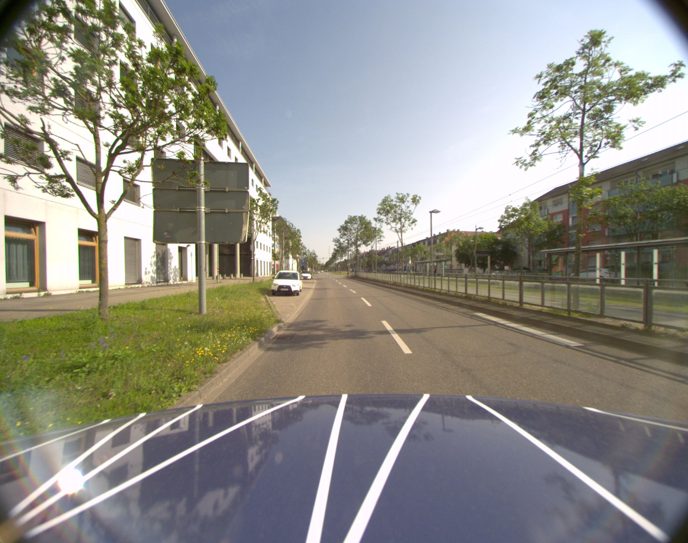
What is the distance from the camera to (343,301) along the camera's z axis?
12.6m

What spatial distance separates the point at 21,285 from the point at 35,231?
2331 millimetres

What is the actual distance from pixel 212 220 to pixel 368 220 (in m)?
40.9

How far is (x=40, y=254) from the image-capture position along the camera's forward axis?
10.2 meters

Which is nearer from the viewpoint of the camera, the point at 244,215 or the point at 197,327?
the point at 197,327

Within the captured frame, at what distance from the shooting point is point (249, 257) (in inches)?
1729

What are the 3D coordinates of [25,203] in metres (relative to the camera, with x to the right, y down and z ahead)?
(-12.66, -2.79, 9.55)

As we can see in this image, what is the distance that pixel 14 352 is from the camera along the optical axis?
3.99 meters

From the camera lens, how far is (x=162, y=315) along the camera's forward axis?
7.00 metres

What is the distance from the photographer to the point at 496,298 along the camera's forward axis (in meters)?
10.2

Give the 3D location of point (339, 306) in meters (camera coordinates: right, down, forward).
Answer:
(-0.28, 1.49, 11.29)

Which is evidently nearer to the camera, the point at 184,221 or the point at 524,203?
the point at 184,221

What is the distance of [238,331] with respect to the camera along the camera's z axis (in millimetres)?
5704

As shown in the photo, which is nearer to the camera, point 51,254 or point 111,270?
point 51,254

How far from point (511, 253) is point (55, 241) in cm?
6796

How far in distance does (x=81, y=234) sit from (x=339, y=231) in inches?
1359

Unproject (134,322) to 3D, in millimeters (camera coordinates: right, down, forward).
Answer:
(-5296, 1218, 6057)

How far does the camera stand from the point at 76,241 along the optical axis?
11.5 meters

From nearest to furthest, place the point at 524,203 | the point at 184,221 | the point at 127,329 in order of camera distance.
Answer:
the point at 127,329
the point at 184,221
the point at 524,203

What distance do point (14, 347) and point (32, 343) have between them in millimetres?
265

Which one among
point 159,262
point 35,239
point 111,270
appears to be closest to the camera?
point 35,239

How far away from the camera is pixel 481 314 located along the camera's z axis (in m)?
7.95

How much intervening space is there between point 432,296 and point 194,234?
409 inches
